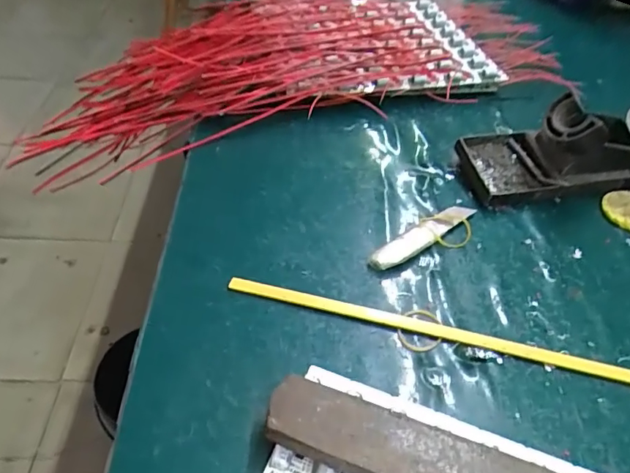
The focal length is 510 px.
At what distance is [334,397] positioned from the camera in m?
0.270

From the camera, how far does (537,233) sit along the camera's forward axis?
16.13 inches

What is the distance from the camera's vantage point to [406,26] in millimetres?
598

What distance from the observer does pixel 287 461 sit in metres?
0.266

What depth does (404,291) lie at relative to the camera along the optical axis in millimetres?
360

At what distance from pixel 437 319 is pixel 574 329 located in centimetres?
9.2

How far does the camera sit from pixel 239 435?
282 mm

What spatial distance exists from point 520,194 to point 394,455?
262 millimetres

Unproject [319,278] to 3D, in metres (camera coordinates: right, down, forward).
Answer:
(0.003, 0.030, 0.364)

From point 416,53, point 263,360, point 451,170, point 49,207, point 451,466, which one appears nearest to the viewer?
point 451,466

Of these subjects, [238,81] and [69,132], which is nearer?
[238,81]

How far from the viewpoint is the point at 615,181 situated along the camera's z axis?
0.443 meters

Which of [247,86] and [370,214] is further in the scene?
[247,86]

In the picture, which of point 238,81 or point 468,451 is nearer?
point 468,451

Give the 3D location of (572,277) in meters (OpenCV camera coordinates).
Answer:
(0.188, 0.030, 0.377)

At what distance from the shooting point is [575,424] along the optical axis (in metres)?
0.298

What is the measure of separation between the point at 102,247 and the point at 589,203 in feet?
3.770

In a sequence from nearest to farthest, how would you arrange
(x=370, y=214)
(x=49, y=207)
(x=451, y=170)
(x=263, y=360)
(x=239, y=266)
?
(x=263, y=360) → (x=239, y=266) → (x=370, y=214) → (x=451, y=170) → (x=49, y=207)

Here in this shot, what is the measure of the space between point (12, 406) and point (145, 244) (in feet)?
1.385

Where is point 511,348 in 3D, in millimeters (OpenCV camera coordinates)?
(125, 72, 329)

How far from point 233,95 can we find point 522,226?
0.283m

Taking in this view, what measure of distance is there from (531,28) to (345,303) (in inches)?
18.11

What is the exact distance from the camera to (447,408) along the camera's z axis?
30.1 cm
